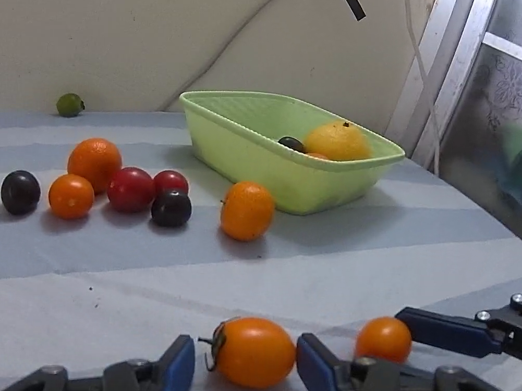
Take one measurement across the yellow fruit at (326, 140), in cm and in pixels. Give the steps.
Physical span ≈ 5.6 cm
Edges: (304, 140), (367, 140)
Apparent span = 367 − 304 = 63 px
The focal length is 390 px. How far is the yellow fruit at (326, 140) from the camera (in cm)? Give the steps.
Distance = focal length × physical span / apparent span = 390 × 5.6 / 63 = 34.7 cm
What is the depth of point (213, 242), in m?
0.24
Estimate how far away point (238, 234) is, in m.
0.24
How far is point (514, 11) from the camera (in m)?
0.44
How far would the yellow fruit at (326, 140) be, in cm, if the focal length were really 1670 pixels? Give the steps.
Distance = focal length × physical span / apparent span = 1670 × 5.6 / 63 = 148.4 cm
